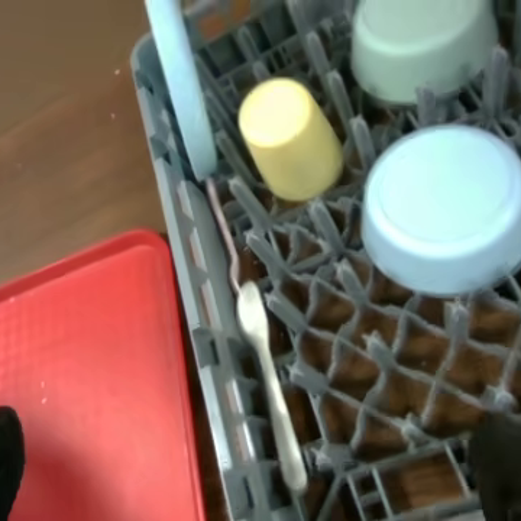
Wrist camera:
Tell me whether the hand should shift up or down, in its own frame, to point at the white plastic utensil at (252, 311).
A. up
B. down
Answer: B. down
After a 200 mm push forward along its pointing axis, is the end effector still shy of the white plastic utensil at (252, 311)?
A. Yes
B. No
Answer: A. Yes
